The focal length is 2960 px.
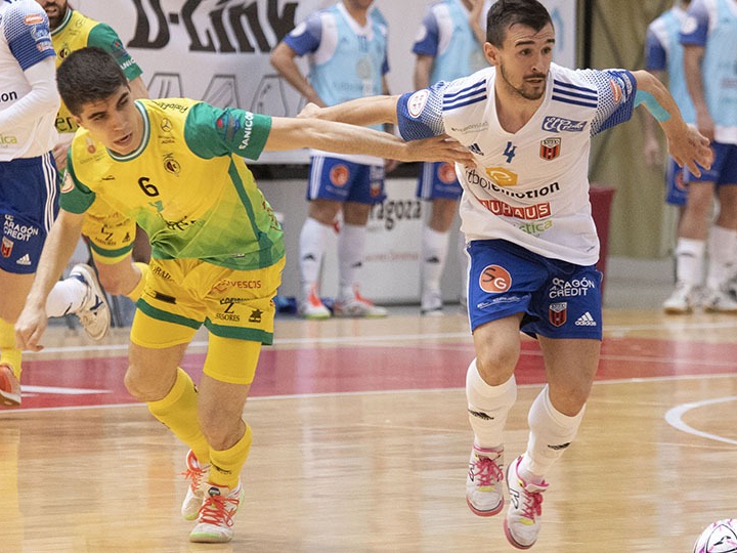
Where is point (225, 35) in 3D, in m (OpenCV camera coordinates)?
(-1.21, -2.05, 25.16)

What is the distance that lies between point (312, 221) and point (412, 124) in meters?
13.9

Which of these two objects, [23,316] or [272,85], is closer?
[23,316]

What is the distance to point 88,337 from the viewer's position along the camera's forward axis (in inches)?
864

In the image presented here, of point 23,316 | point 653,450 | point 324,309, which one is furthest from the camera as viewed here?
point 324,309

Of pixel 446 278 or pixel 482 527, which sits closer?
pixel 482 527

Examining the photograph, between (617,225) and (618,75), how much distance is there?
76.9 feet

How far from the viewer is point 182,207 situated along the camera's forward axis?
10543mm

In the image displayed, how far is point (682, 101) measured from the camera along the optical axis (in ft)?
87.3

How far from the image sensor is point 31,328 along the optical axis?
10.2 meters

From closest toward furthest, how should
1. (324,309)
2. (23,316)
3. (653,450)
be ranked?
(23,316) → (653,450) → (324,309)

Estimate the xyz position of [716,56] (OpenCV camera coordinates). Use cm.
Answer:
(306, -194, 2609)

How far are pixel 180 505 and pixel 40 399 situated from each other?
508 cm

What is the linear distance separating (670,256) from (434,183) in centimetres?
948

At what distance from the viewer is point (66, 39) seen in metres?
16.4

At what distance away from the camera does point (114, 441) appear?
1415 cm

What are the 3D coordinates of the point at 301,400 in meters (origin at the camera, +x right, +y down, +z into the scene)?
(-0.38, 0.70, 16.77)

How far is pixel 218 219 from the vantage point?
10667 millimetres

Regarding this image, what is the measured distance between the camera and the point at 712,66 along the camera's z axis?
26.1 m

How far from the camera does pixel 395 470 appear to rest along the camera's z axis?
13.0m

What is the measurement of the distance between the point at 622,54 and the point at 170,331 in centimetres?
2221

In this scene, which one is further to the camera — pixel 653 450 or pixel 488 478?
pixel 653 450

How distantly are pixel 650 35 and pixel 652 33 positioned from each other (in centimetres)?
9
